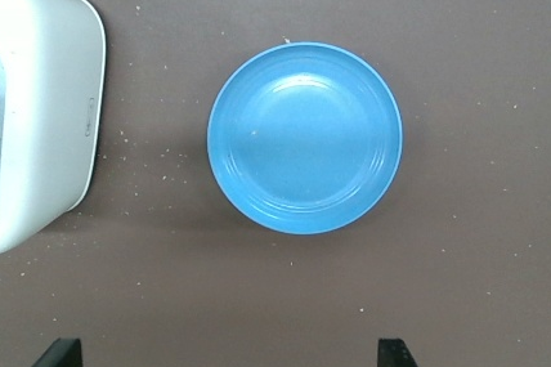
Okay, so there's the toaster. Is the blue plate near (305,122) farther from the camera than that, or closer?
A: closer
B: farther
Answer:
B
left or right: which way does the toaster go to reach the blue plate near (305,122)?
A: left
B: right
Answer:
B
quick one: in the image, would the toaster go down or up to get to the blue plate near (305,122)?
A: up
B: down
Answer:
B
